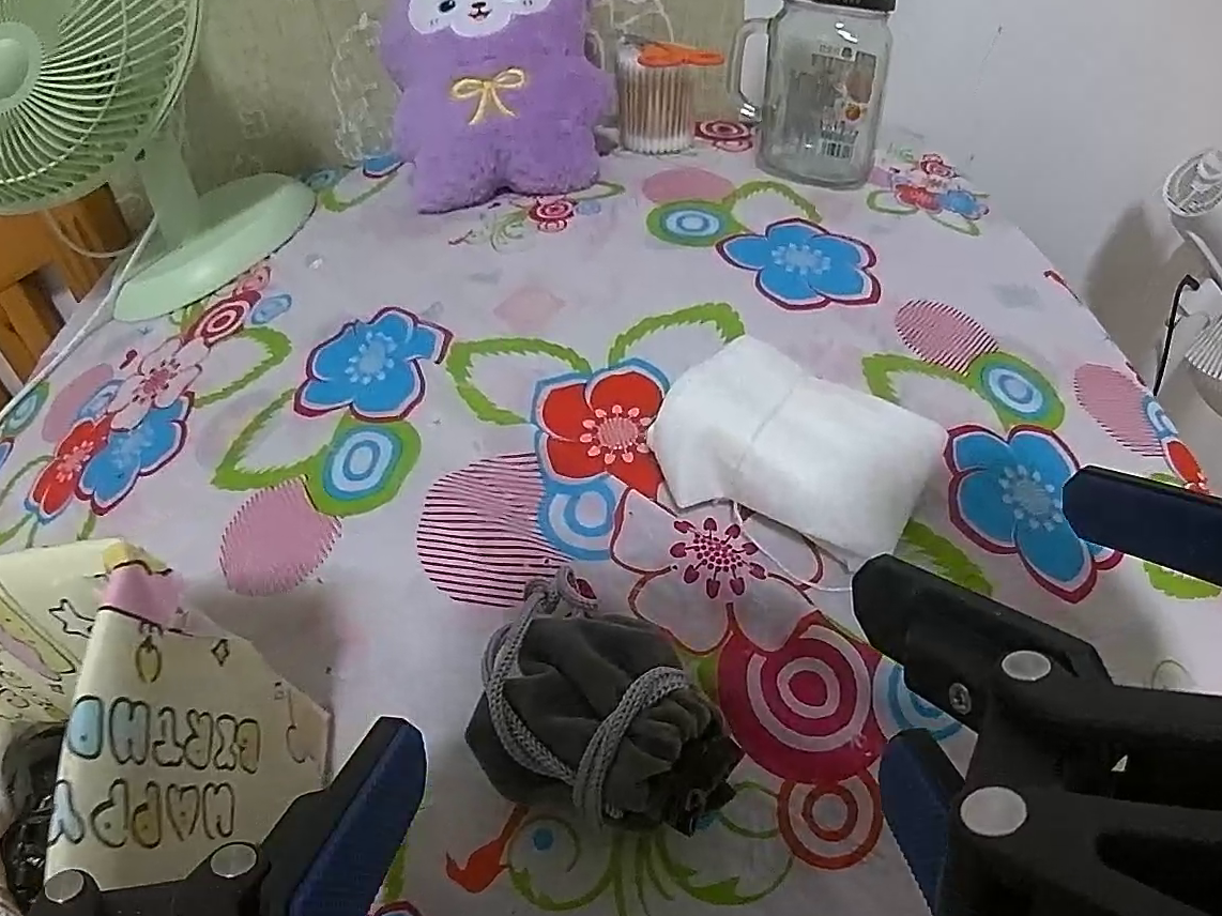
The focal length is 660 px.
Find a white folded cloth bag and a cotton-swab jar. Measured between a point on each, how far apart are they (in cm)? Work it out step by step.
White folded cloth bag: at (802, 451), depth ≈ 20.0 cm
Cotton-swab jar: at (657, 97), depth ≈ 36.5 cm
Gap across the image ≈ 27.4 cm
Depth gap = 36.5 - 20.0 = 16.5 cm
Total distance = √(gap across the image² + depth gap²) = √(27.4² + 16.5²) = 32.0 cm
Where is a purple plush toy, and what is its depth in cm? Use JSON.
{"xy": [497, 87], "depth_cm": 30.7}
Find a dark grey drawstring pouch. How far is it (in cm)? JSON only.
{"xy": [604, 734], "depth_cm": 14.3}
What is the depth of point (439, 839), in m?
0.162
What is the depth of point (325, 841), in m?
0.077
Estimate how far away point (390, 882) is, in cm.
15.5
